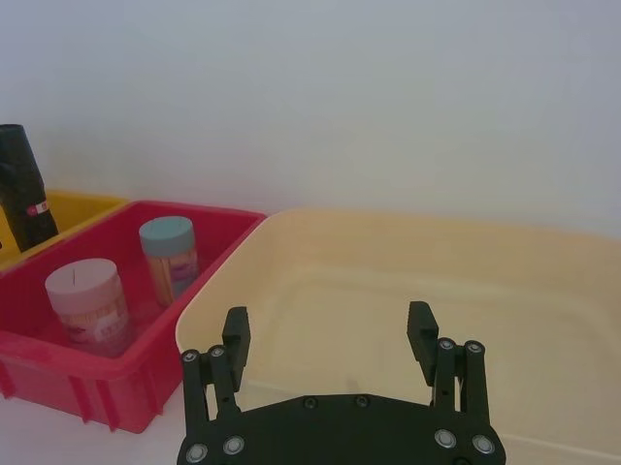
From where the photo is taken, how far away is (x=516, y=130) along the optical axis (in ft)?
1.091

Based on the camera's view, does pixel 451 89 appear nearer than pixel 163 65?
Yes

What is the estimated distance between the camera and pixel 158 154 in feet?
1.466

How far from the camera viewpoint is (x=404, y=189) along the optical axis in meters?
0.384

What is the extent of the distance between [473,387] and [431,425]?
35mm

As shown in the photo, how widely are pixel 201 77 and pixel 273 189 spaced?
0.139 meters

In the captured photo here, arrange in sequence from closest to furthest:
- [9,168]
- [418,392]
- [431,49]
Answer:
1. [418,392]
2. [431,49]
3. [9,168]

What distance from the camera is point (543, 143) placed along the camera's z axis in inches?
13.00

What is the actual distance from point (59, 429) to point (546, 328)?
38.2 centimetres

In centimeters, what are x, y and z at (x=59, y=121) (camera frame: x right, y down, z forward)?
(-30.9, -13.6, 46.1)

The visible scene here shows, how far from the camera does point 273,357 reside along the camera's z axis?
313 mm

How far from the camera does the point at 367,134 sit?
1.223 ft

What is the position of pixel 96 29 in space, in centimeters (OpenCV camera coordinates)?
(-22.9, -21.6, 40.1)

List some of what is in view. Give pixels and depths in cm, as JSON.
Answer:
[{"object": "garbage bag", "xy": [23, 189], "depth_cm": 40.7}]

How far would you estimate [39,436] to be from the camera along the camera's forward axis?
259 mm

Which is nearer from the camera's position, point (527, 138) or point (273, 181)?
point (527, 138)

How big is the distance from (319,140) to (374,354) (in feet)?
0.698

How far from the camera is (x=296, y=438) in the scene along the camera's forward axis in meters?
0.100
